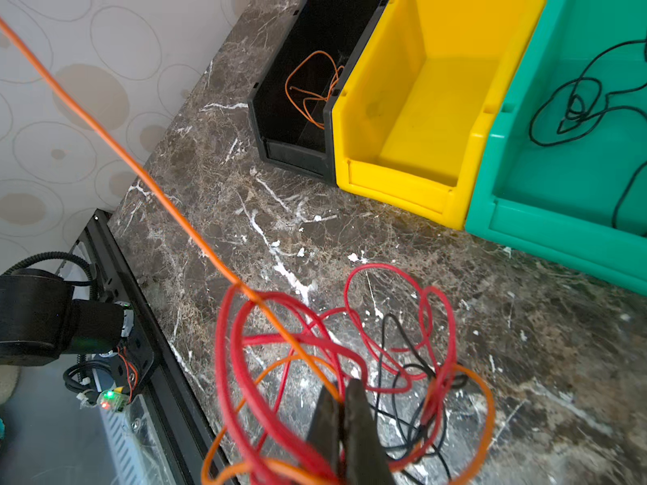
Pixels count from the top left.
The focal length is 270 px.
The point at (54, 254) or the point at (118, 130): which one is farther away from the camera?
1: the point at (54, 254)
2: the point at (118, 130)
2
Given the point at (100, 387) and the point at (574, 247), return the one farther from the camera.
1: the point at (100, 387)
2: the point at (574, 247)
1
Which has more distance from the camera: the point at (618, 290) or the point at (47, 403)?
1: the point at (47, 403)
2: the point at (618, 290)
1
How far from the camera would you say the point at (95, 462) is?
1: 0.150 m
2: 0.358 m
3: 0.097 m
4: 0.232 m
2
